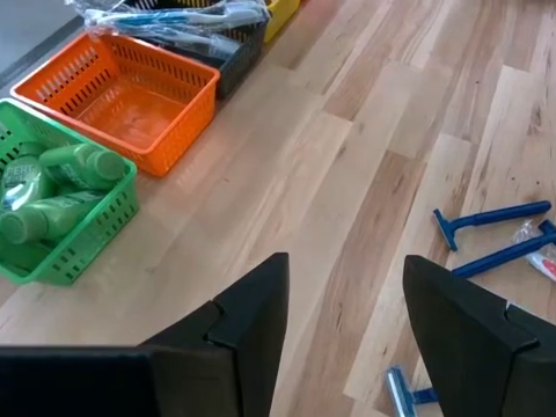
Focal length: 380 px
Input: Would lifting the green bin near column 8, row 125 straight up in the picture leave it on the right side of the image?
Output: no
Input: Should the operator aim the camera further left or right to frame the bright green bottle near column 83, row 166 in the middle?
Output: left
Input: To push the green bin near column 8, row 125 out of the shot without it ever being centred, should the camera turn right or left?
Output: right
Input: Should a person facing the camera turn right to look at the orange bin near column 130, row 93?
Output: yes
